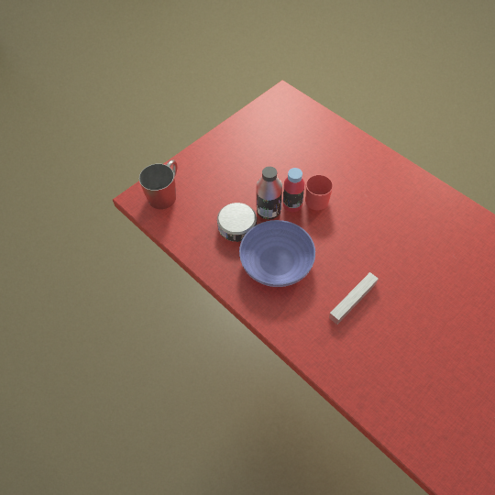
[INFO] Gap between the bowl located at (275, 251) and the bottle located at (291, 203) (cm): 5.5
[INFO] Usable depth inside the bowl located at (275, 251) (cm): 3.8
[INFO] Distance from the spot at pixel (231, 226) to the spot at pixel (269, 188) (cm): 11.8
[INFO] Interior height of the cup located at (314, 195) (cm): 5.2
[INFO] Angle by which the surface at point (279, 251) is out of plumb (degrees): 89
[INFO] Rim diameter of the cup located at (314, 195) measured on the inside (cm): 5.6
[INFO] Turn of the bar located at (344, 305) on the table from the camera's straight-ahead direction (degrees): 47
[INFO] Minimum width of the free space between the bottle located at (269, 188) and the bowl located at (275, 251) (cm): 2.1
